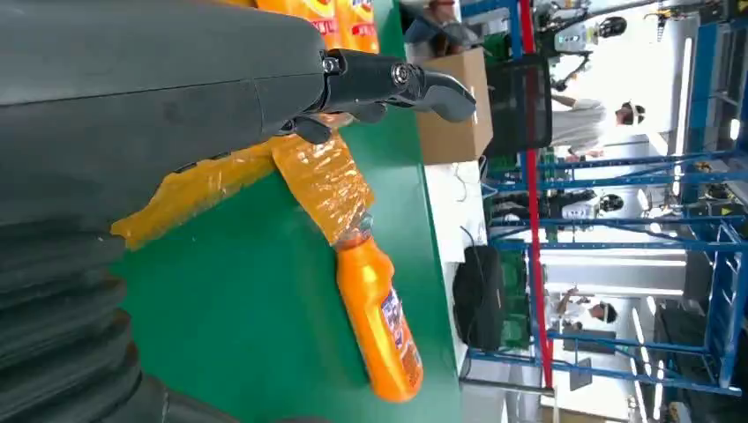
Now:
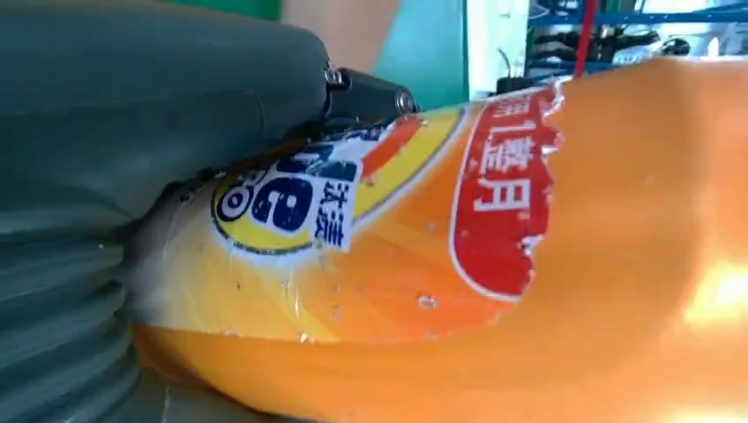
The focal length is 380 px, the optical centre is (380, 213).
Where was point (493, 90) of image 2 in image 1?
[463, 259]
